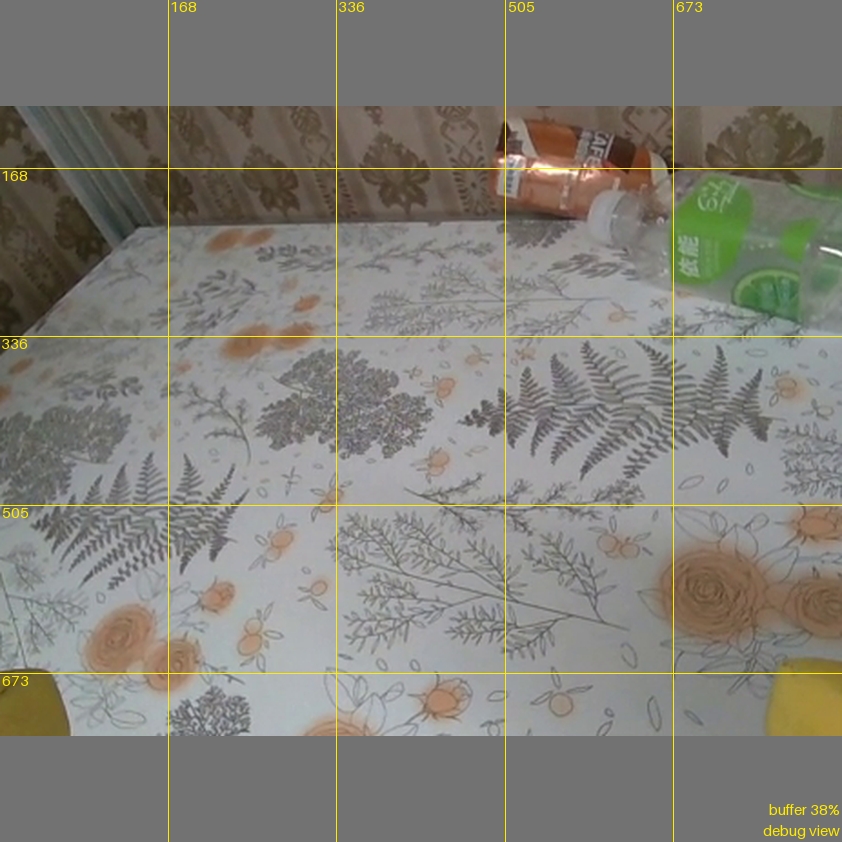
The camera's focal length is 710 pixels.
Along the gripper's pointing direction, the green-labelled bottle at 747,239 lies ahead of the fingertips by 292 mm.
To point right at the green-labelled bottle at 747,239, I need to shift 173 mm to the right and 8 mm up.
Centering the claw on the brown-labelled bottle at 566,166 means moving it 106 mm to the right and 31 mm up.
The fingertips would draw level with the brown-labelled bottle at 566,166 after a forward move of 421 mm.
